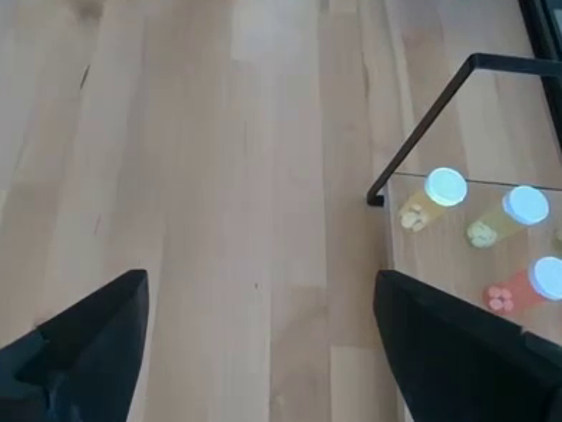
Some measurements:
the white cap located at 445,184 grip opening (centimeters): 2.8
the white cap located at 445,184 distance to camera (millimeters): 315
